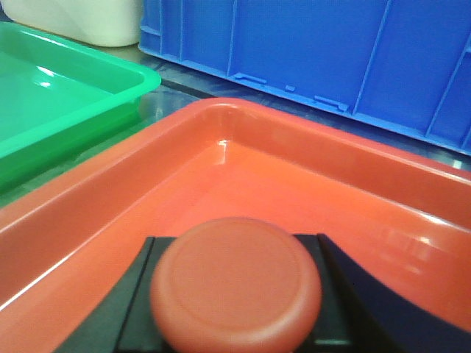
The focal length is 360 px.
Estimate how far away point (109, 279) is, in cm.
18.0
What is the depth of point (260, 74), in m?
0.374
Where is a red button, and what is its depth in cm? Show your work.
Position in the image: (236, 284)
Edge pixels: (151, 285), (320, 285)
Size in the image = 320 - 151 = 169 px
Real size: about 4.0 cm
Distance = focal length * real size / size in the image = 360 * 4.0 / 169 = 8.5 cm
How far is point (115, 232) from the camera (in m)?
0.206
